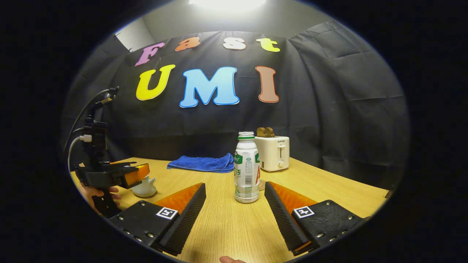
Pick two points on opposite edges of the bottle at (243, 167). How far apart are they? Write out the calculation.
True size ≈ 5.7 cm
Edge pixels: (234, 167), (260, 167)
Size in pixels = 260 − 234 = 26 px
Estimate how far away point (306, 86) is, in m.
0.62
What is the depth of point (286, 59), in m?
0.71
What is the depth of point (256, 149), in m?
0.25
